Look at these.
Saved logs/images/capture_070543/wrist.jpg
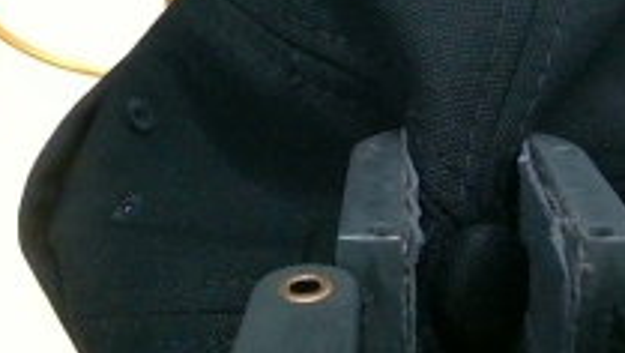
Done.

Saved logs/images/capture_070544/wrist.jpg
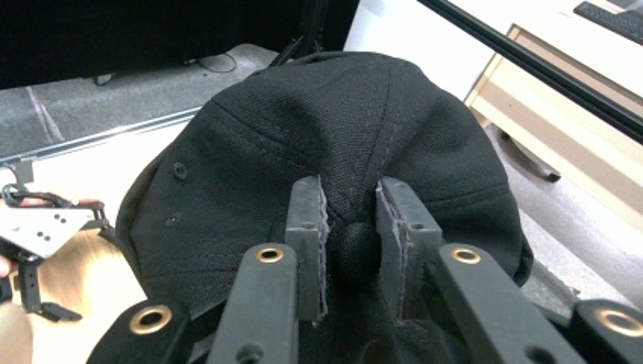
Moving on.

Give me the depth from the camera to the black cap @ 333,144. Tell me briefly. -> That's 12.8 cm.
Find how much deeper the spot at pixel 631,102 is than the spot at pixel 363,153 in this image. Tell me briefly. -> Estimated 92.4 cm.
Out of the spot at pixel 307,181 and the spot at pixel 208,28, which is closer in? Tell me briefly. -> The spot at pixel 307,181 is nearer the lens.
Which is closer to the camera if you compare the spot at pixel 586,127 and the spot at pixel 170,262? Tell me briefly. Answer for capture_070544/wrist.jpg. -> The closer one is the spot at pixel 170,262.
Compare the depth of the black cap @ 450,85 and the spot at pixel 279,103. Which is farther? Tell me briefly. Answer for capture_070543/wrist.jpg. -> It's the spot at pixel 279,103.
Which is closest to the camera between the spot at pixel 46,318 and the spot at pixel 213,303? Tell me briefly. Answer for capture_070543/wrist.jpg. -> The spot at pixel 213,303.
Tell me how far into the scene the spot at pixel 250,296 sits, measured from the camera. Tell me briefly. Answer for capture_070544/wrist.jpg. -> Estimated at 6.2 cm.
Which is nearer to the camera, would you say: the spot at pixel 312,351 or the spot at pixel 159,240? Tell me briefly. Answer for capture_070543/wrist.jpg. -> The spot at pixel 312,351, I think.
